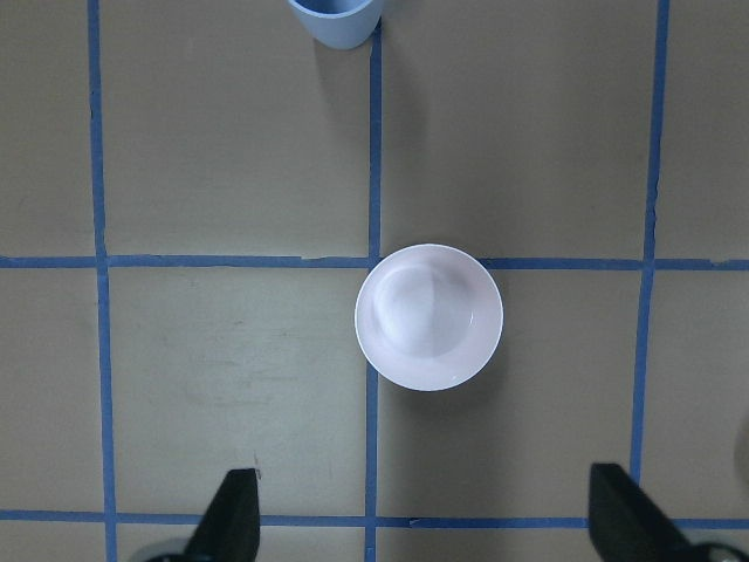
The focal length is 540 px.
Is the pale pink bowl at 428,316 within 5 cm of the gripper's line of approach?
yes
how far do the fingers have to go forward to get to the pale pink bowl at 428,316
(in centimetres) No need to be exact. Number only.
32
